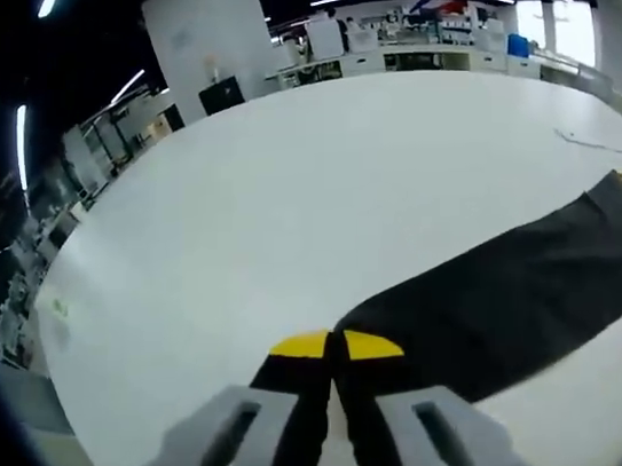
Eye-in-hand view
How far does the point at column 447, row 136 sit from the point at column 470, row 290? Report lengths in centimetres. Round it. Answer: My estimate is 26 centimetres.
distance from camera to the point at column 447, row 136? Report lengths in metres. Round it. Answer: 0.29 metres from the camera.
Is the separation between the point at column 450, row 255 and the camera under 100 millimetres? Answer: No.
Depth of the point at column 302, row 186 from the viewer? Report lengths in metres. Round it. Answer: It's roughly 0.30 metres from the lens.
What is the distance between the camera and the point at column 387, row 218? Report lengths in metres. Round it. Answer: About 0.22 metres.
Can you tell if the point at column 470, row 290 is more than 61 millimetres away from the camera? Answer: Yes.
